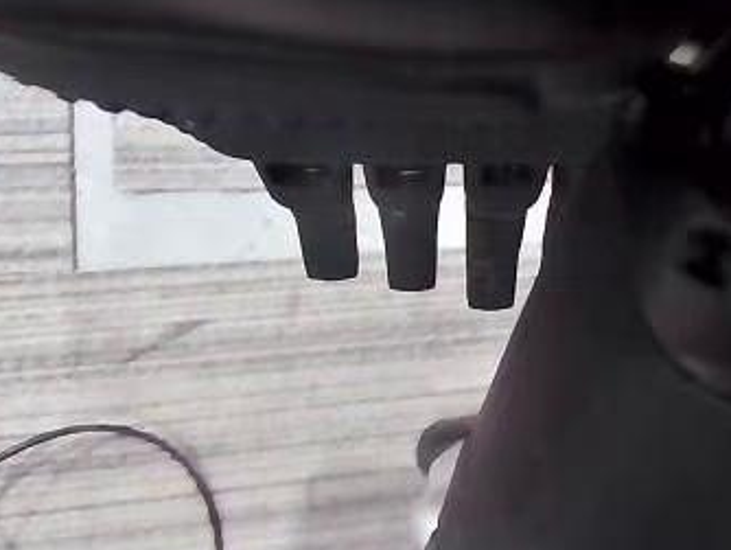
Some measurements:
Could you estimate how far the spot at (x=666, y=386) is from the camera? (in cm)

6.2

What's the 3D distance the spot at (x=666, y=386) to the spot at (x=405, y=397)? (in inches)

22.4

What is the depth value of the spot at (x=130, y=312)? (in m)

0.638

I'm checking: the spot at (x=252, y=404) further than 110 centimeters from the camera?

Nope.

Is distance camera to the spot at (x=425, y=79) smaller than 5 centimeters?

Nope.

